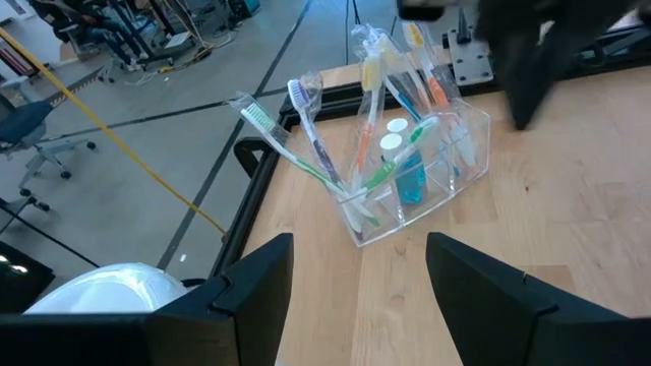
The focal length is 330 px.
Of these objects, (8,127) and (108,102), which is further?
(108,102)

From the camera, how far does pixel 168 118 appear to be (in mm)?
2874

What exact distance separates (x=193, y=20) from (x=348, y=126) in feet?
13.919

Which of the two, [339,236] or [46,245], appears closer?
[339,236]

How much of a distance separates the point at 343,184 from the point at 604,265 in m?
0.235

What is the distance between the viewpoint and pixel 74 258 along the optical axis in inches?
76.87

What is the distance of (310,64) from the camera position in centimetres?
269.0

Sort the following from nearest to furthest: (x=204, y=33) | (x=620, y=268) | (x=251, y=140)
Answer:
1. (x=620, y=268)
2. (x=251, y=140)
3. (x=204, y=33)

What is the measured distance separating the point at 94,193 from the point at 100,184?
0.093m

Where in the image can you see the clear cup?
(407, 177)

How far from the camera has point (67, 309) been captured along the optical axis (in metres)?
0.141

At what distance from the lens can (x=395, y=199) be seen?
1.118 feet

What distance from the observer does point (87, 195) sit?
7.973 ft

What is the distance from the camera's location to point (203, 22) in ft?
13.352

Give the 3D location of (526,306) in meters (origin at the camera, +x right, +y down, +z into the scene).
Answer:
(0.037, 0.022, 0.061)

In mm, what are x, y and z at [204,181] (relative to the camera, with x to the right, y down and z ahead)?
(-767, -32, 2047)

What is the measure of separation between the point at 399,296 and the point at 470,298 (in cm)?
25.0

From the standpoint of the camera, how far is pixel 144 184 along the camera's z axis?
7.452ft
